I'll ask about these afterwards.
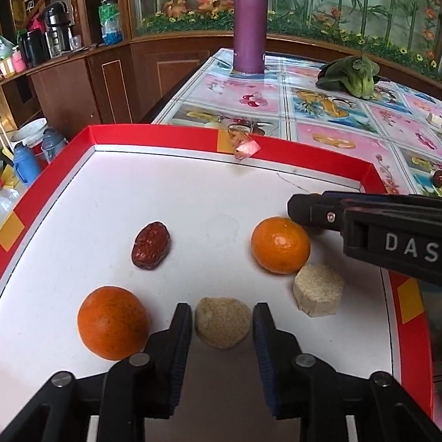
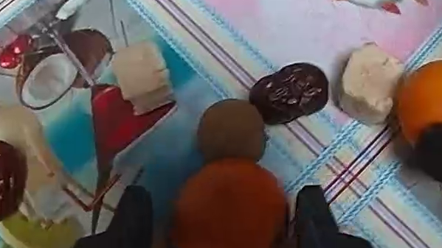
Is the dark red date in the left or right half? right
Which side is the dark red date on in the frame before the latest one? left
